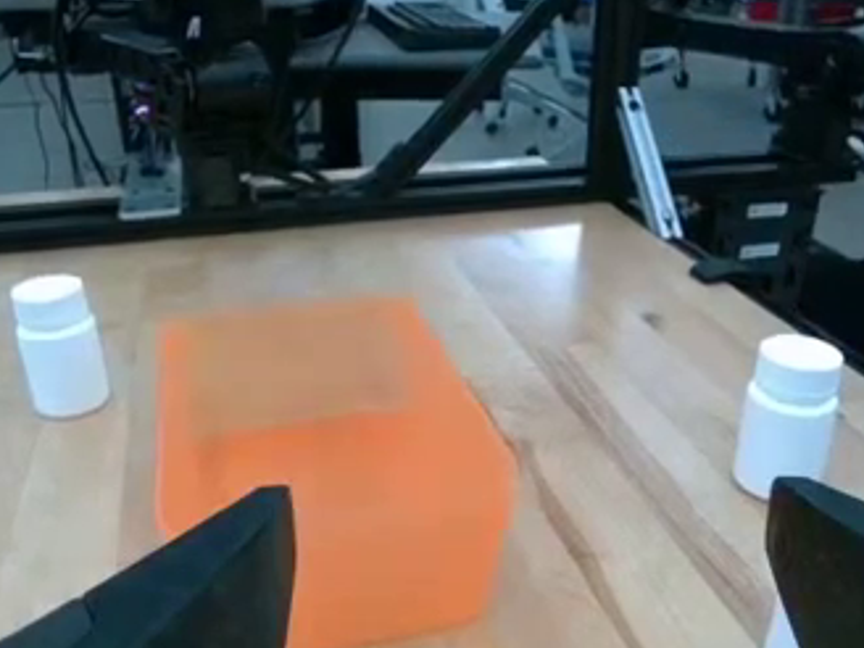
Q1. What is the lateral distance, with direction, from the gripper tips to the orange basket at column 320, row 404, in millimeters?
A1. Roughly 78 mm left.

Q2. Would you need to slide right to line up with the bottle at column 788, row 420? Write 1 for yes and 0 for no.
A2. 1

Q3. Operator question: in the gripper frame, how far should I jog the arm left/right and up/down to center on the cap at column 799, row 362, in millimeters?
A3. You'd move 143 mm right and 73 mm down.

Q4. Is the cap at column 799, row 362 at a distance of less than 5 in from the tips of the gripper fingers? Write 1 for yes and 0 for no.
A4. 0

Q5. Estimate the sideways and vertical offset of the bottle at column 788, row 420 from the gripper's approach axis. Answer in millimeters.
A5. Shift 142 mm right and 100 mm down.

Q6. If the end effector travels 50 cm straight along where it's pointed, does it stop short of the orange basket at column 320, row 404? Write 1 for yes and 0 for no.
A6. 0

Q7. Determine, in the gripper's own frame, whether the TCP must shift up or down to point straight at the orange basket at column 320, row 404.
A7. It's down in the gripper's frame.

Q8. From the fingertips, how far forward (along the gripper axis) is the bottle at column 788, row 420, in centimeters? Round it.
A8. 25 cm from the fingertips.

